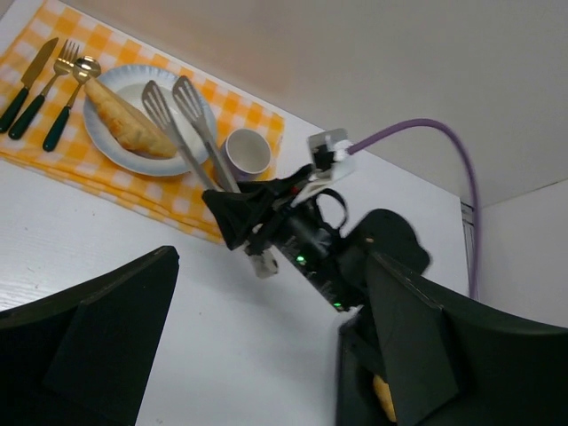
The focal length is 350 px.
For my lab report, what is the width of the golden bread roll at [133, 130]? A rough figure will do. about 56 millimeters
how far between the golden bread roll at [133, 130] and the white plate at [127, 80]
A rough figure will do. about 125 millimeters
